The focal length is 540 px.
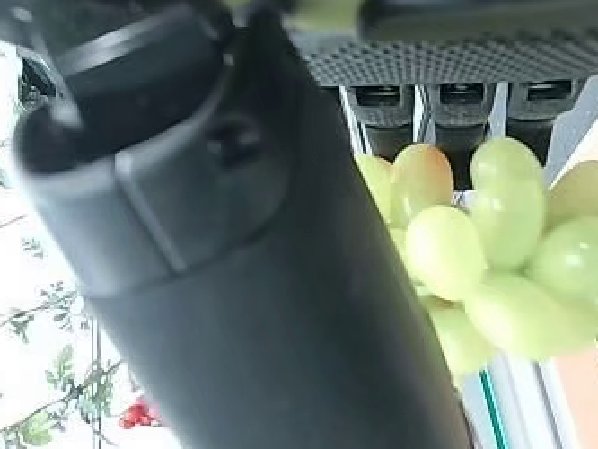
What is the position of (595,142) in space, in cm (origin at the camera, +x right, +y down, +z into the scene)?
(22.9, -6.5, 39.2)

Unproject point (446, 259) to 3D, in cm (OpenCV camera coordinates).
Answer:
(3.6, 0.8, 12.8)

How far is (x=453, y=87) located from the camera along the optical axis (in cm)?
13.2

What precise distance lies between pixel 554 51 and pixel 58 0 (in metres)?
0.057

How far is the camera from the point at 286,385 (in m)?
0.062

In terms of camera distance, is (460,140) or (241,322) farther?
(460,140)

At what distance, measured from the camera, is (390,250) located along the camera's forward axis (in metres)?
0.068

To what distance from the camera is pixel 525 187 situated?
126 mm

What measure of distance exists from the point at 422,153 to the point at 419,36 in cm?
8.4

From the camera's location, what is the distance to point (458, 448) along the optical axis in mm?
79

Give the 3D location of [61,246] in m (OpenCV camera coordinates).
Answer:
(-0.023, 0.002, 0.058)

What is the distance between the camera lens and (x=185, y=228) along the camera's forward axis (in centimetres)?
5.4

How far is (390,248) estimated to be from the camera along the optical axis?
68mm

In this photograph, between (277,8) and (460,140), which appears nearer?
(277,8)

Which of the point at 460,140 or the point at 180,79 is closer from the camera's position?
the point at 180,79

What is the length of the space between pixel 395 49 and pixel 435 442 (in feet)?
0.189

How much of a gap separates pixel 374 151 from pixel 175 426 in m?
0.106

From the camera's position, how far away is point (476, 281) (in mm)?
131

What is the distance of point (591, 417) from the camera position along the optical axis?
1.652 feet

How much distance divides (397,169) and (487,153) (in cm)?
2.5
